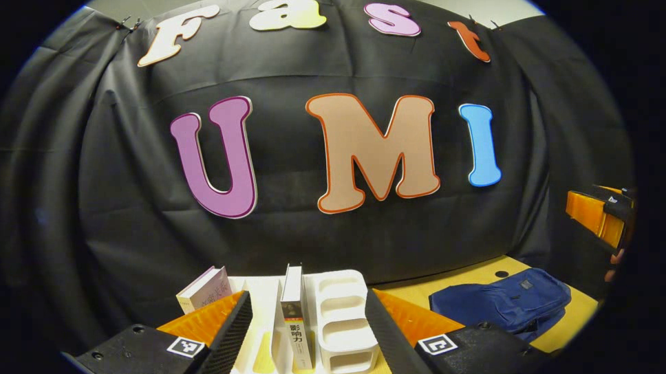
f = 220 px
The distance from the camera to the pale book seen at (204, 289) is 306 mm.
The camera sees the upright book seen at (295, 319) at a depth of 270 mm.
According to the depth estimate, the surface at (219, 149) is 507 mm from the camera.
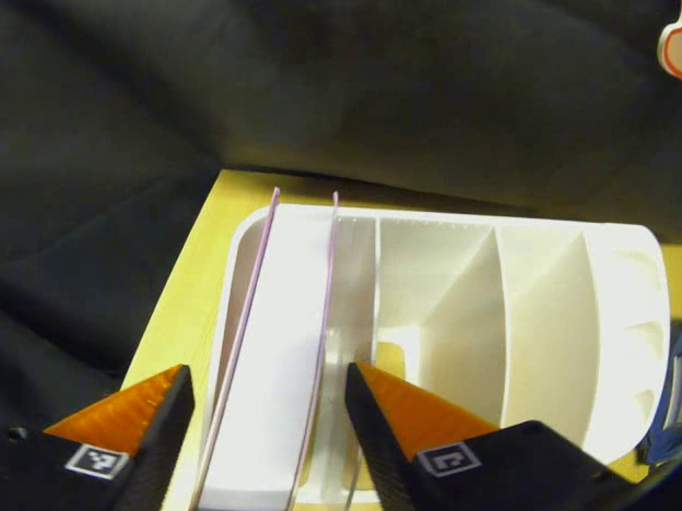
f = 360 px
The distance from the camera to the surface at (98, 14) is 141 mm.
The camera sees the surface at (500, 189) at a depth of 312 mm.
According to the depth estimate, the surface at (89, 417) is 76 mm from the camera.
